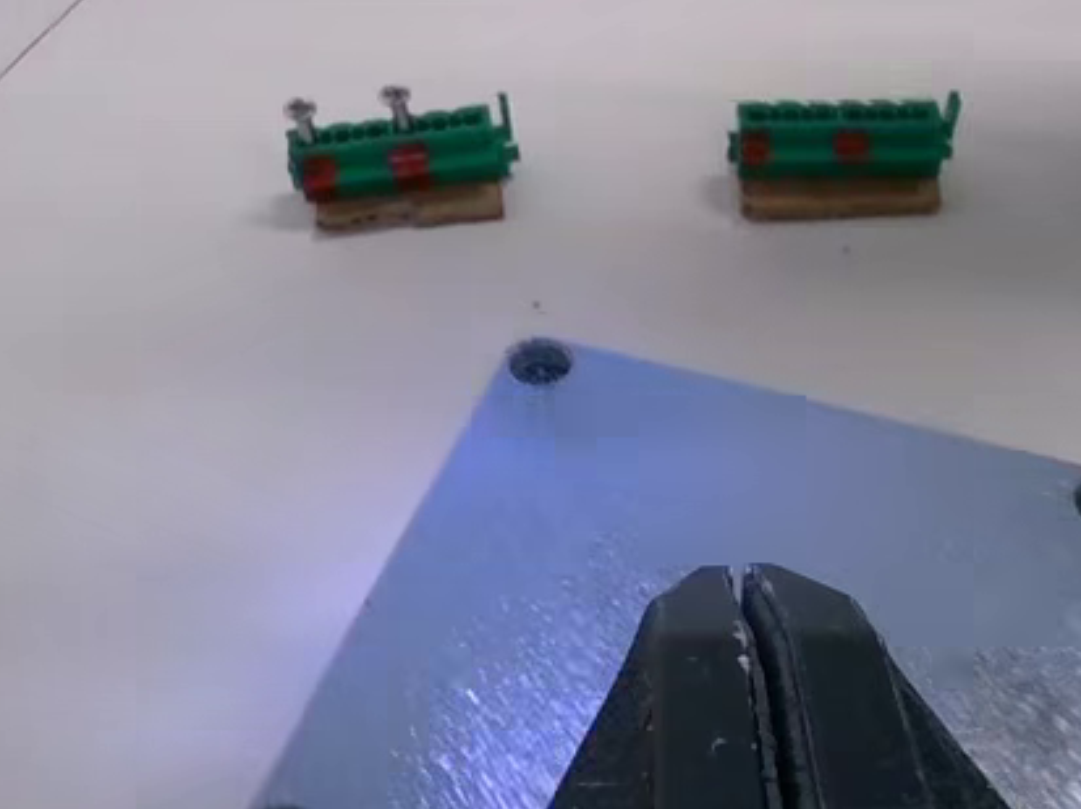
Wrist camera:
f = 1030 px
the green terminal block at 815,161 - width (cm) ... 2
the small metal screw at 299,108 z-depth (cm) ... 21
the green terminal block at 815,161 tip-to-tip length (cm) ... 5
